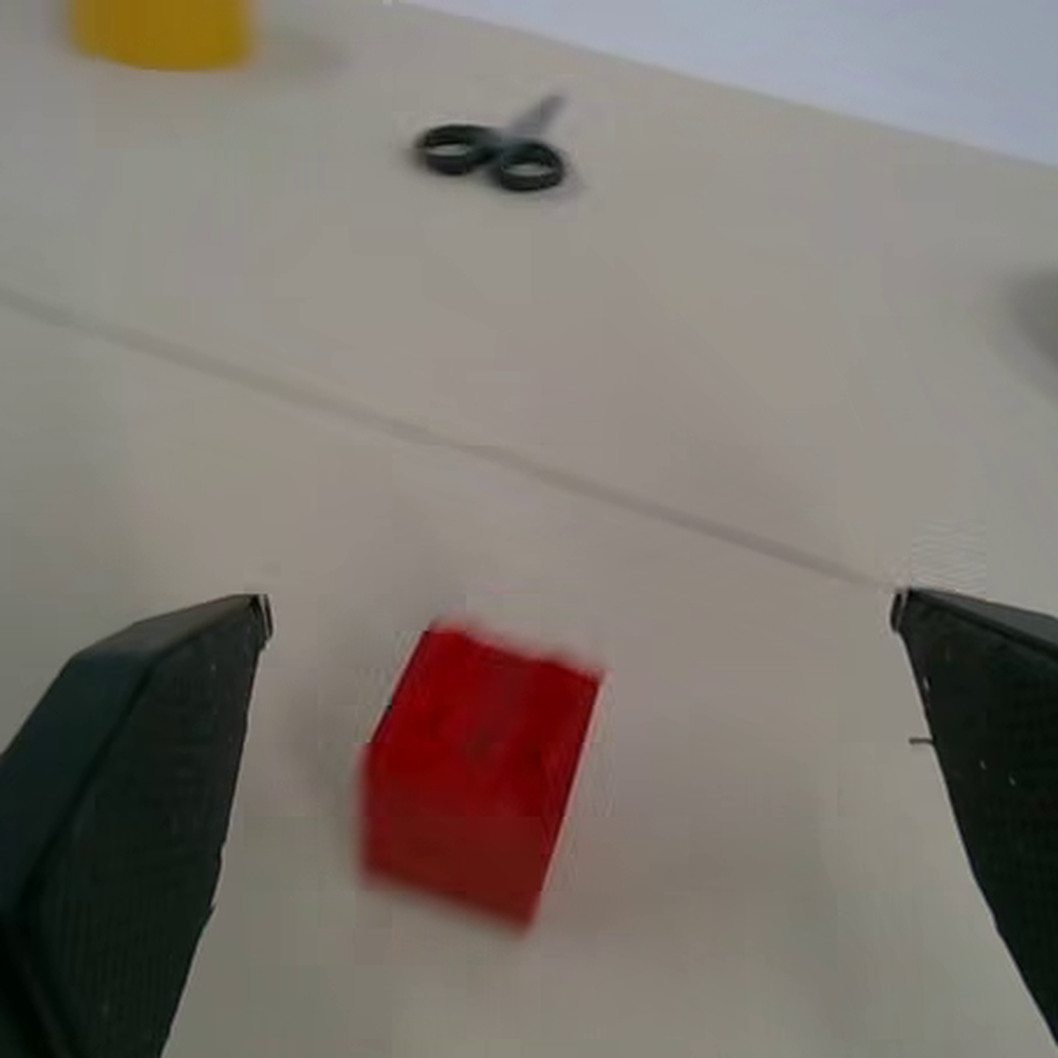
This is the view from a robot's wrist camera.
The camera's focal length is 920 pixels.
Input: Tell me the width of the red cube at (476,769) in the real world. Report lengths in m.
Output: 0.032
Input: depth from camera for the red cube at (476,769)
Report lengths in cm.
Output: 14.1
